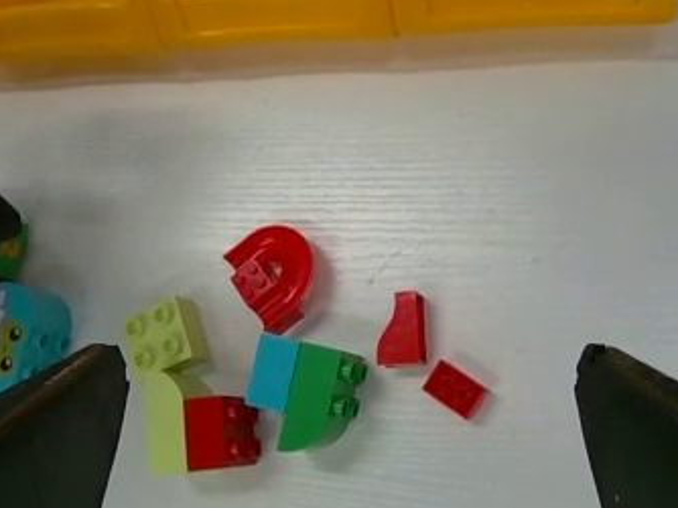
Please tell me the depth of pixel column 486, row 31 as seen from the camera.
Close to 14.9in.
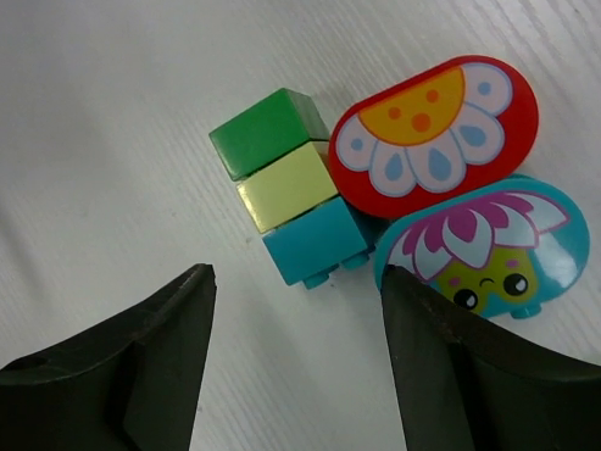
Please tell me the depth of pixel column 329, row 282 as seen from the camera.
Close to 7.6in.
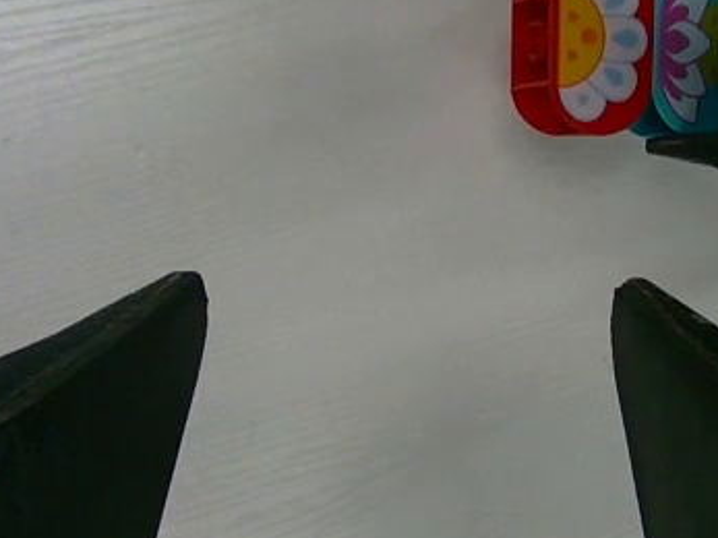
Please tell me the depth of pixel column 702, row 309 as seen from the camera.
Close to 13.7in.
